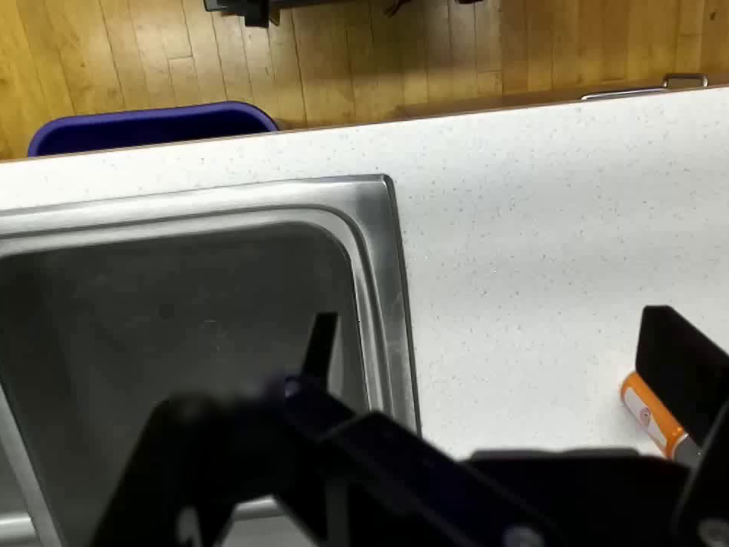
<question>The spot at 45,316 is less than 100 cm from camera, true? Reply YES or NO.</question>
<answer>YES</answer>
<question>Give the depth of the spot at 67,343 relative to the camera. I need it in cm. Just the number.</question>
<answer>66.6</answer>
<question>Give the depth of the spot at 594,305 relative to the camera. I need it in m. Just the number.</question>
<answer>0.537</answer>
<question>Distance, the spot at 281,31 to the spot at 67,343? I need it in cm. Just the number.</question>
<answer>81.0</answer>
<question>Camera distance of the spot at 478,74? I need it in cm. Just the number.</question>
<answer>122.5</answer>
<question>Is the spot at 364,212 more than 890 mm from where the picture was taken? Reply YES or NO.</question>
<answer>NO</answer>
